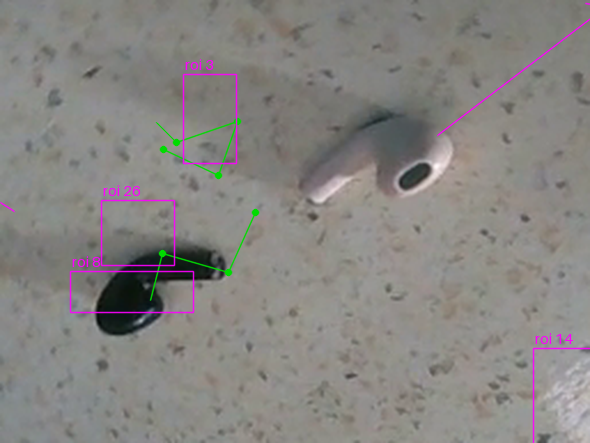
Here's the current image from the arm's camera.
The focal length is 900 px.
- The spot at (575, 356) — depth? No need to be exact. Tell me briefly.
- Depth: 184 millimeters.
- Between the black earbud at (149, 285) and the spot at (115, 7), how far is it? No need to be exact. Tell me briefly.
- Just about 61 millimeters.
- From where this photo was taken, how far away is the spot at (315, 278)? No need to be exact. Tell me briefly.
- Approximately 196 millimeters.
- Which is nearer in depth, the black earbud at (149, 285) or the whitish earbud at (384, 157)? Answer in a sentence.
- The closer one is the whitish earbud.
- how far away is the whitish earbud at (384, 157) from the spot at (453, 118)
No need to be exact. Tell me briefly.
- 16 millimeters
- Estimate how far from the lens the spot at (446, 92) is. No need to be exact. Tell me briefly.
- Around 168 millimeters.
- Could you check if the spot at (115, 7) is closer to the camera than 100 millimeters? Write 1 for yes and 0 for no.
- 0
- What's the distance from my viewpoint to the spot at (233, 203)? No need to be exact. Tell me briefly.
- 194 millimeters, roughly.
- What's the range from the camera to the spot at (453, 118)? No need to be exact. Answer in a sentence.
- I'd estimate 170 millimeters.
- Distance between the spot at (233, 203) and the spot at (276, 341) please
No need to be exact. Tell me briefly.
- Estimated: 35 millimeters.
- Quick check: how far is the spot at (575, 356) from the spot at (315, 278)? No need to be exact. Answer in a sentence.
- My estimate is 57 millimeters.
